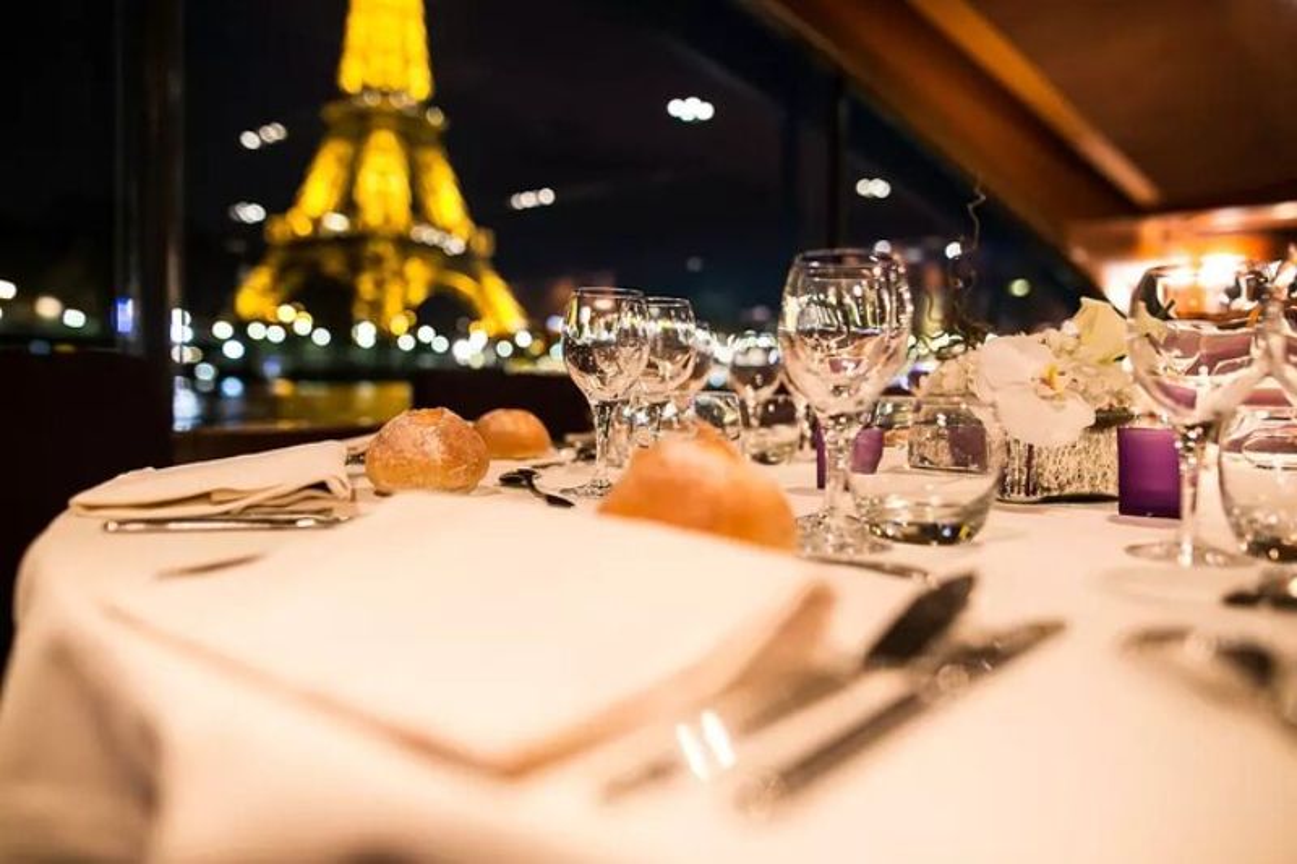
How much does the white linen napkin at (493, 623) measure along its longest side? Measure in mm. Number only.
266
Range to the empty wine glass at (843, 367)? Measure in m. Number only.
0.804
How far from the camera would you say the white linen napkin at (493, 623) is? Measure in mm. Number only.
513
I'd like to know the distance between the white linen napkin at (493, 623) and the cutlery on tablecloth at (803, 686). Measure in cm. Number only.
10.7
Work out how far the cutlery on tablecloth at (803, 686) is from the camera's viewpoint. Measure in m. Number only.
0.511
